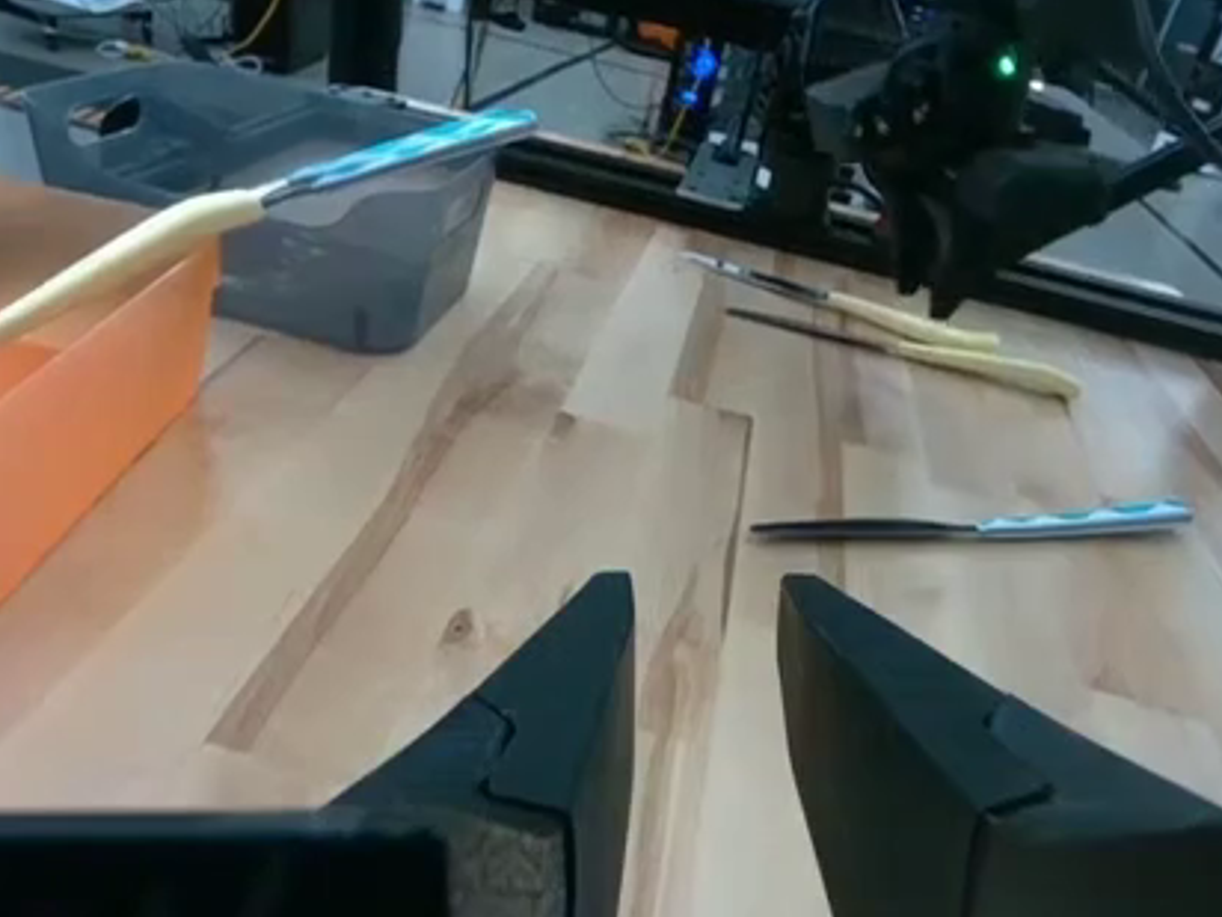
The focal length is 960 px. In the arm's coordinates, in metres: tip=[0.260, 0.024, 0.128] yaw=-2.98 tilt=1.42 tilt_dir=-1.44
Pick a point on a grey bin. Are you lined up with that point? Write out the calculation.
Grey bin: at (348, 274)
Spot straight below the gripper: below the picture
Error right in the picture ~ -0.116 m
Error up in the picture ~ 0.330 m
Picture right, in the arm's axes = (cos(yaw), sin(yaw)) = (cos(-2.98), sin(-2.98)) = (-0.987, -0.161)
Picture up, in the arm's axes = (-sin(yaw), cos(yaw)) = (0.161, -0.987)
Move = error right * picture right + error up * picture up = -0.116 * (-0.987, -0.161) + 0.330 * (0.161, -0.987) = (0.168, -0.307) m
New position = tip + move = (0.260, 0.024) + (0.168, -0.307) = (0.428, -0.283) m
Length of the move = sqrt(0.168**2 + (-0.307)**2) = 0.350 m
Lined up (within 0.02 m)? 0.350 >= 0.02, so no
